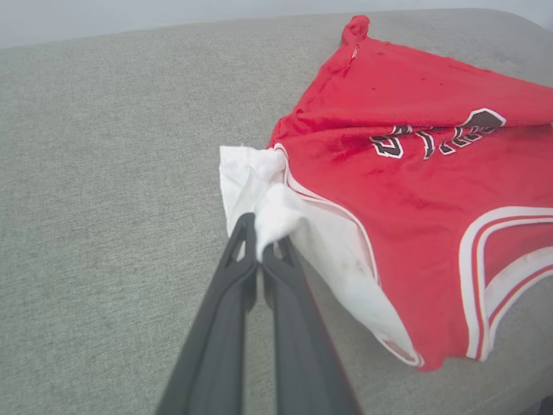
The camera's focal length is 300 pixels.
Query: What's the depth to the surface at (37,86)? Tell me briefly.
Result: Depth: 28.7 centimeters.
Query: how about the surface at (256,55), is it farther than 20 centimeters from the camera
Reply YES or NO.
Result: YES
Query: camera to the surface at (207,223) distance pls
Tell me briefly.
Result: Roughly 21.1 centimeters.
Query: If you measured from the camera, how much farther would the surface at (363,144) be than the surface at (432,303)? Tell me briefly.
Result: Looks like 7.0 centimeters.
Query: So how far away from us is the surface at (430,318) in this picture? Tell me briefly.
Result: Maybe 18.3 centimeters.
